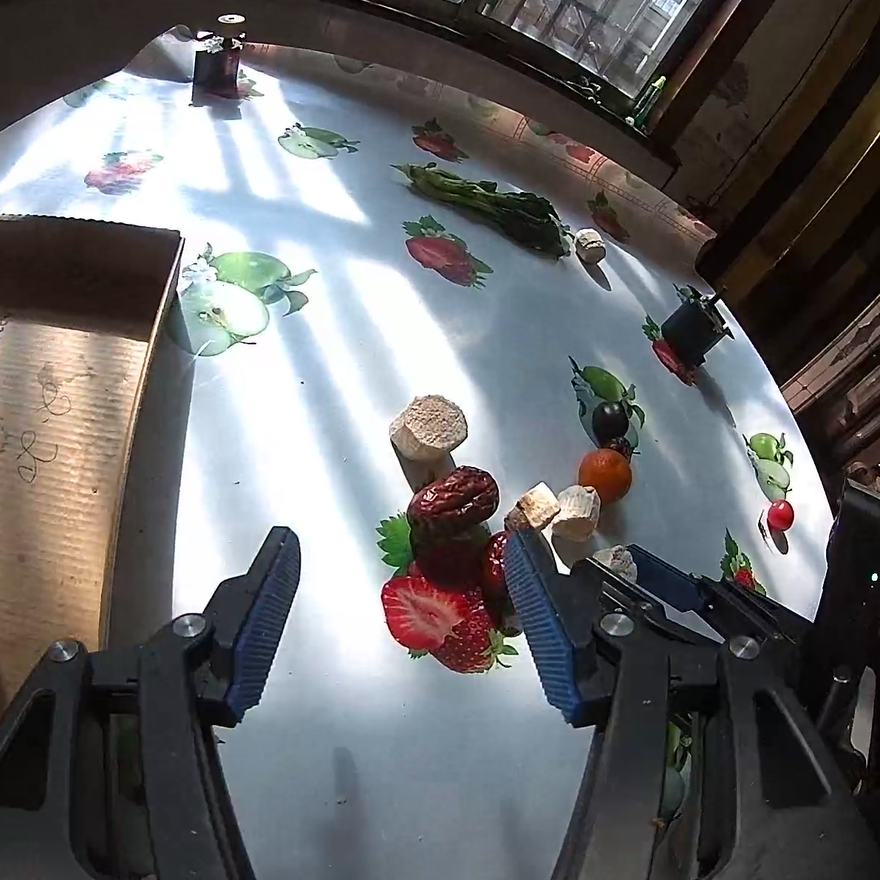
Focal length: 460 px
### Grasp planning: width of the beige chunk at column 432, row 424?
3.5 centimeters

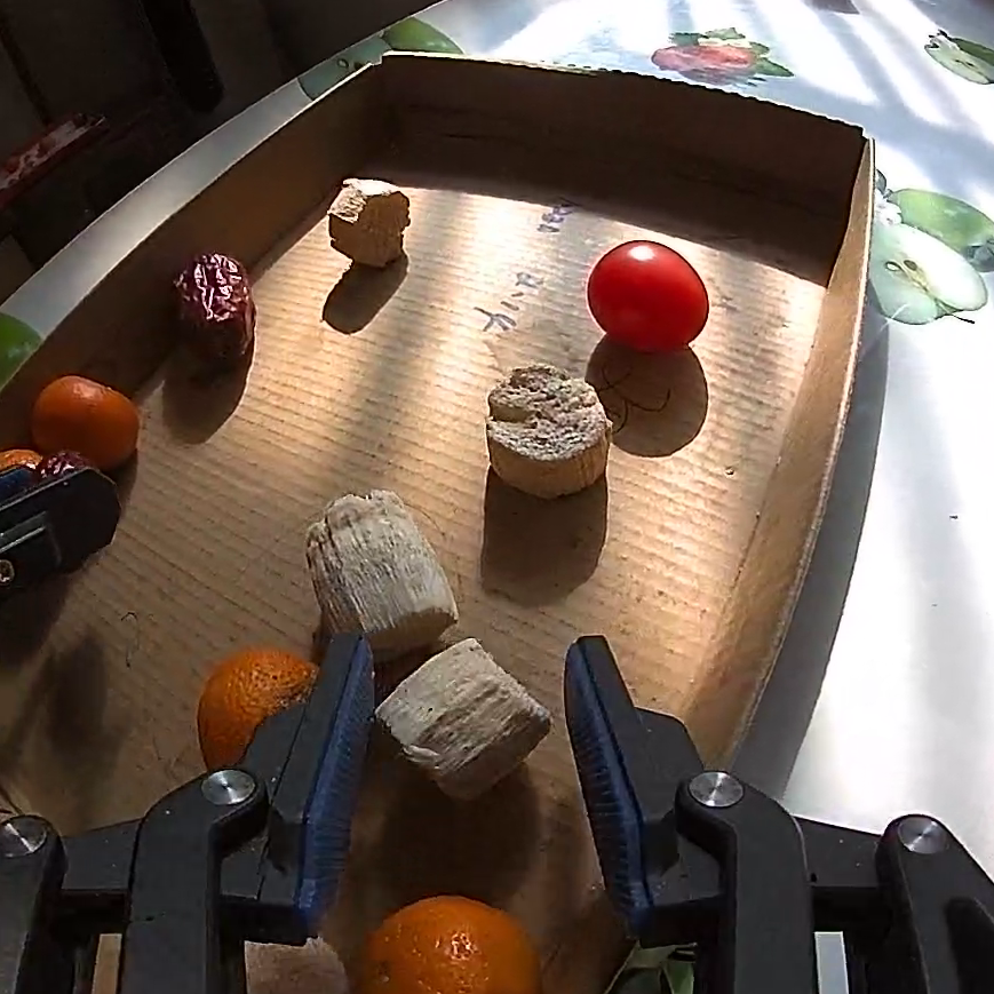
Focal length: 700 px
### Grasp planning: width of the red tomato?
3.2 centimeters

